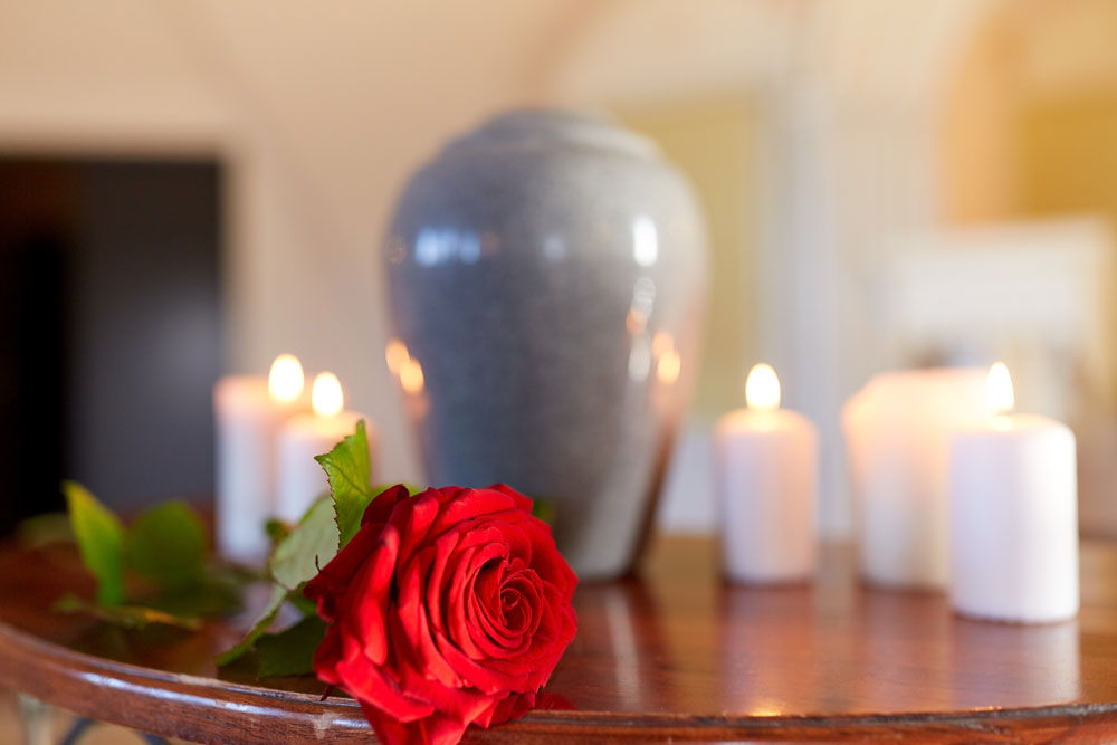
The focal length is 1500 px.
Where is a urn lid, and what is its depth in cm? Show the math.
Pixel: (551, 133)
Endpoints: (452, 140), (658, 149)
Apparent size = √((658 - 452)² + (149 - 140)²) = 206 px
True size ≈ 11.3 cm
Distance = focal length · true size / apparent size = 1500 · 11.3 / 206 = 82.3 cm
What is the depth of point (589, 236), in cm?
78.0
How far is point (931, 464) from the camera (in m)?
0.782
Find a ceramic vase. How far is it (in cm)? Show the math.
Pixel: (551, 322)
Endpoints: (527, 111), (581, 576)
Apparent size = √((581 - 527)² + (576 - 111)²) = 468 px
True size ≈ 25.0 cm
Distance = focal length · true size / apparent size = 1500 · 25.0 / 468 = 80.1 cm
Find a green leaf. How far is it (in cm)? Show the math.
Pixel: (125, 614)
Endpoints: (55, 603), (200, 626)
Apparent size = √((200 - 55)² + (626 - 603)²) = 147 px
True size ≈ 6.7 cm
Distance = focal length · true size / apparent size = 1500 · 6.7 / 147 = 68.4 cm
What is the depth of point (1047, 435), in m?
0.682
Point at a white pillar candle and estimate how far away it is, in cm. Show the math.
Pixel: (1014, 515)
Endpoints: (1001, 363), (1021, 622)
Apparent size = √((1021 - 1001)² + (622 - 363)²) = 260 px
True size ≈ 11.9 cm
Distance = focal length · true size / apparent size = 1500 · 11.9 / 260 = 68.7 cm
